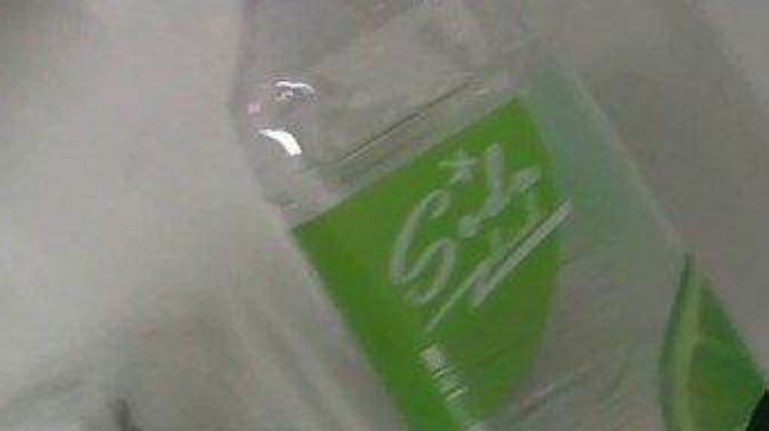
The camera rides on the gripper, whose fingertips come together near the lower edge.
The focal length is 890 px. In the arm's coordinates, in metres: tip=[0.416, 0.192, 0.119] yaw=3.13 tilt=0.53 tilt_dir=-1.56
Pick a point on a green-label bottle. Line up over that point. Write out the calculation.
Green-label bottle: pixel (472, 264)
Spot straight below the gripper: (313, 287)
Offset right in the image ≈ 0.025 m
Offset up in the image ≈ 0.011 m
Image right, in the arm's axes = (cos(yaw), sin(yaw)) = (cos(3.13), sin(3.13)) = (-1.000, 0.012)
Image up, in the arm's axes = (-sin(yaw), cos(yaw)) = (-0.012, -1.000)
Move = offset right * image right + offset up * image up = 0.025 * (-1.000, 0.012) + 0.011 * (-0.012, -1.000) = (-0.025, -0.011) m
Target = tip + move = (0.416, 0.192) + (-0.025, -0.011) = (0.391, 0.181) m
Length of the move = sqrt((-0.025)^2 + (-0.011)^2) = 0.027 m
Lined up before the move (within 0.02 m)? 0.027 >= 0.02, so no
